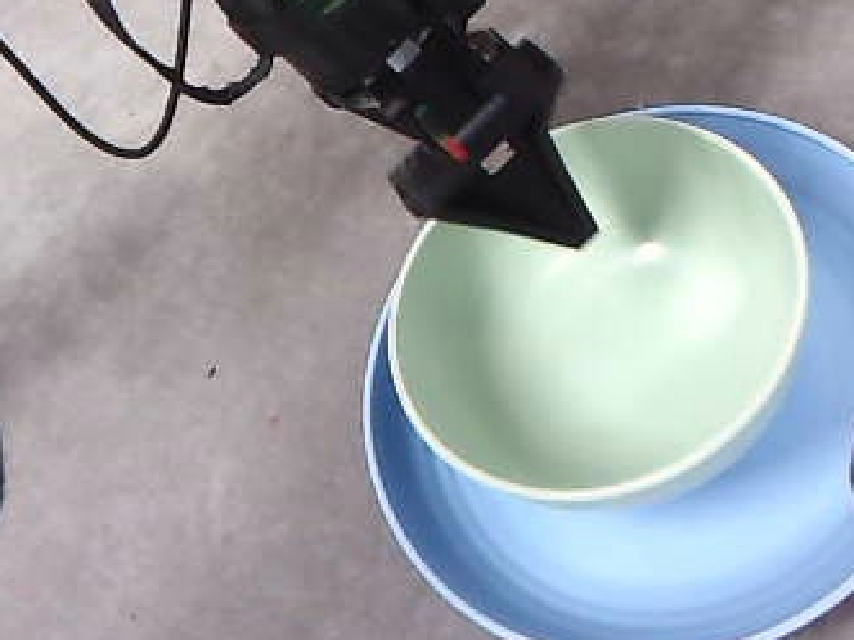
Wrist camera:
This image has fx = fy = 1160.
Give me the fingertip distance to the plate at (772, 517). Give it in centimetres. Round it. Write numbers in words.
twenty-seven centimetres
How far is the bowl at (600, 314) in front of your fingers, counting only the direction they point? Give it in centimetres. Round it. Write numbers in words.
twenty-seven centimetres
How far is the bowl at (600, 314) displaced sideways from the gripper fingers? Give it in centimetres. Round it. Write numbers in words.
six centimetres to the right
